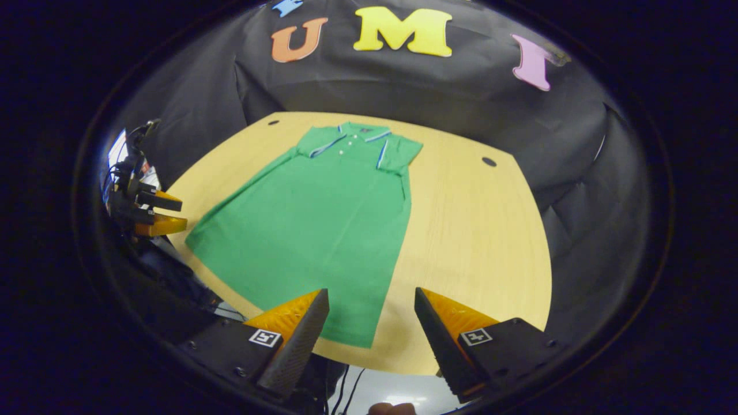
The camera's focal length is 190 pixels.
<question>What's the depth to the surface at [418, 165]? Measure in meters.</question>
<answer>0.428 m</answer>
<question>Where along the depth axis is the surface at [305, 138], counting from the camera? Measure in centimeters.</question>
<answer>50.9 cm</answer>
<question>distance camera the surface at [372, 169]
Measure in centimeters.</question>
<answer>40.8 cm</answer>
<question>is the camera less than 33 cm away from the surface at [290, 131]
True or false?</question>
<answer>false</answer>
